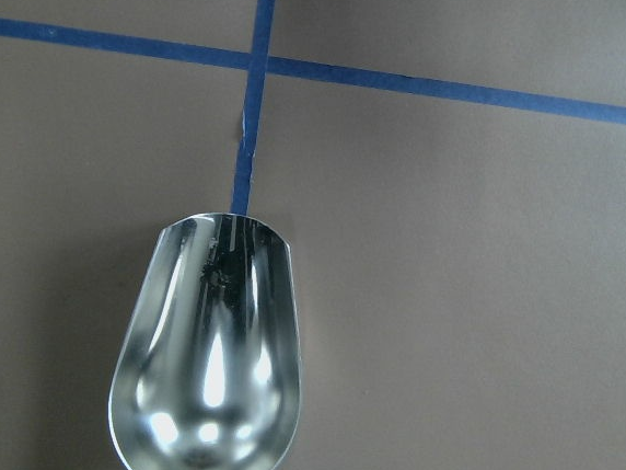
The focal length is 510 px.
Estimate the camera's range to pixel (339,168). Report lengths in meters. 0.301
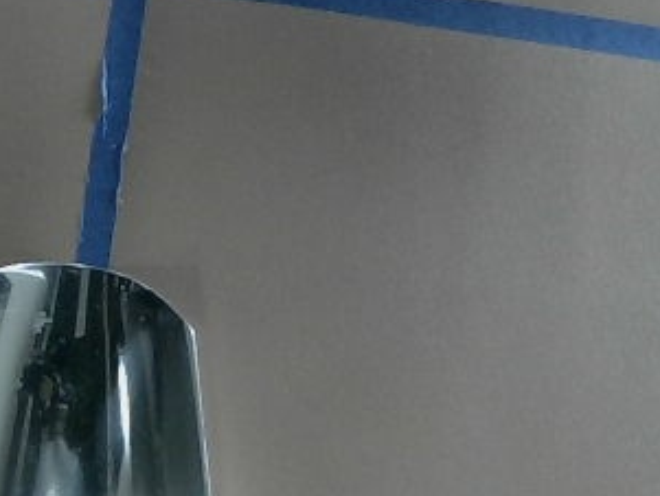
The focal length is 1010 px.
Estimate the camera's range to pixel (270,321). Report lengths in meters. 0.303
